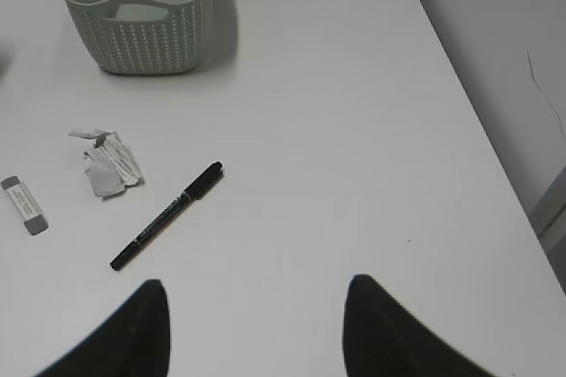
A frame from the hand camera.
How far must the fingertips go to be at the pen holder seen at (131, 36)? approx. 17.3 inches
How much more must the gripper move forward for its fingers to be level with the black pen seen at (202, 184)? approx. 12.0 inches
Should the TCP slide left or right to align with the black pen seen at (202, 184)? left
does the tool need to go right to center on the grey-and-white eraser seen at (25, 204) no
Please estimate how far the grey-and-white eraser seen at (25, 204) lies ahead of the gripper tips along its pointing axis. approx. 11.1 inches
